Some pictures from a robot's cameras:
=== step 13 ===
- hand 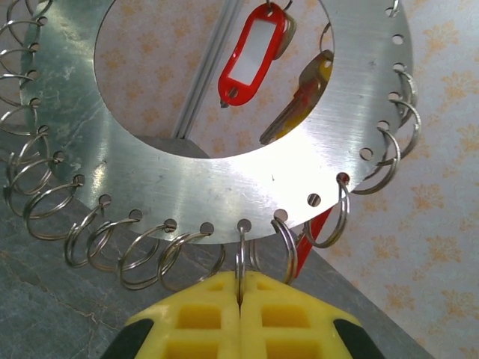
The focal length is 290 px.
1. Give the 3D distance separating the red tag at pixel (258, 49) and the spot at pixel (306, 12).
Close to 25.6 in.
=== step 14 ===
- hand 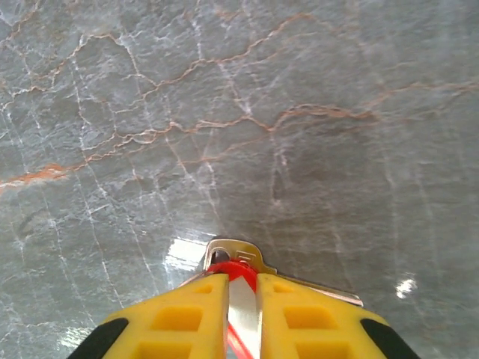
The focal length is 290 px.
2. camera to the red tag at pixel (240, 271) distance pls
That's 3.9 in.
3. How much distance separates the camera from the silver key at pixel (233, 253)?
Roughly 3.9 in from the viewpoint.
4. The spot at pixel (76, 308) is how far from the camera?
The camera is 4.8 in from the spot at pixel (76, 308).
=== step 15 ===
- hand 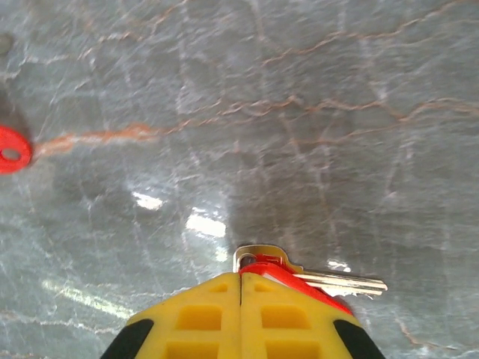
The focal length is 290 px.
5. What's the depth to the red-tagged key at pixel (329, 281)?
Somewhere near 4.0 in.
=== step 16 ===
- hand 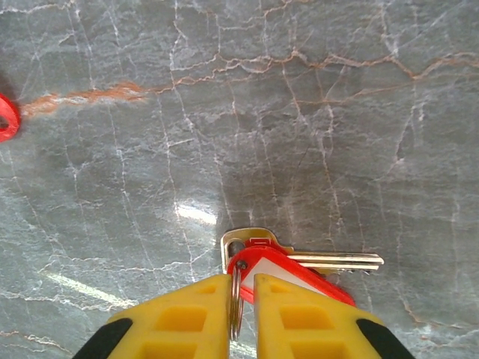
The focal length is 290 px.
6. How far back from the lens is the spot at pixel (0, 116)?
The spot at pixel (0, 116) sits about 4.2 in away.
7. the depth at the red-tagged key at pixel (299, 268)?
Around 3.9 in.
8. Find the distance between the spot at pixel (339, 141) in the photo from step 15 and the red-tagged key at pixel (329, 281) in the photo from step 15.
Best guess: 1.9 in.
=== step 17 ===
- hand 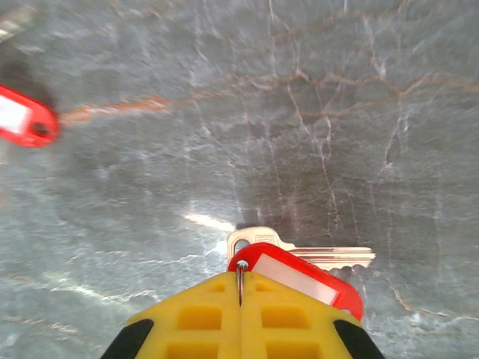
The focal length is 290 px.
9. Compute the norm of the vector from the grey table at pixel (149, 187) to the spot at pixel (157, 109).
They're about 1.3 in apart.
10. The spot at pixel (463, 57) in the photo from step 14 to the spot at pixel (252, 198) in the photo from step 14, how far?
I get 2.7 in.
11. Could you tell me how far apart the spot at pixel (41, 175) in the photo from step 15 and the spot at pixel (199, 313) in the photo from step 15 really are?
Straight line: 3.6 in.
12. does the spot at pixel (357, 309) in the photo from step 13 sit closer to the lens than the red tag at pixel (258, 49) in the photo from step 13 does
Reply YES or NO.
NO
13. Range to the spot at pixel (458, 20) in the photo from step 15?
3.0 in from the camera.
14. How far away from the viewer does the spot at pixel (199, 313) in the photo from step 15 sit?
2.8 in or so.
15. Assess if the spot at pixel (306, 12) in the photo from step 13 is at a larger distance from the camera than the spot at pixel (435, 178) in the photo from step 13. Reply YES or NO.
YES
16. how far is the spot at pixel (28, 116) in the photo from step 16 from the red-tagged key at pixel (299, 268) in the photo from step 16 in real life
I get 4.4 in.
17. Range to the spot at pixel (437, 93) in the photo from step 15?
Roughly 3.2 in from the viewpoint.
